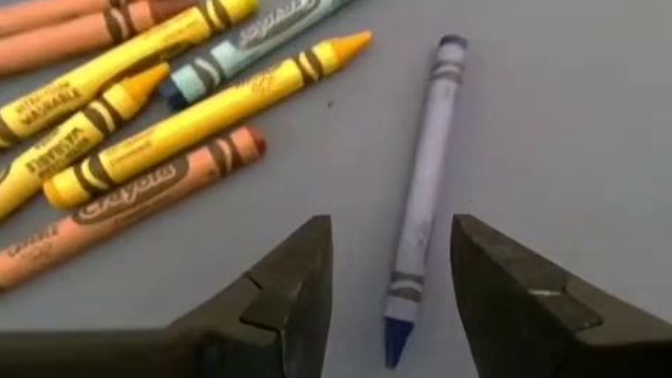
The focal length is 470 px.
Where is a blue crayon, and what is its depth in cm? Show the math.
Position in the image: (418, 194)
Opposite edges: (390, 368), (452, 35)
Apparent size = sqrt((452 - 390)^2 + (368 - 35)^2) = 339 px
Actual size: about 9.2 cm
Distance = focal length * actual size / apparent size = 470 * 9.2 / 339 = 12.8 cm
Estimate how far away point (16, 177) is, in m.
0.109
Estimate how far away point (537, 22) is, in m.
0.147
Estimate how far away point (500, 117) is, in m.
0.137
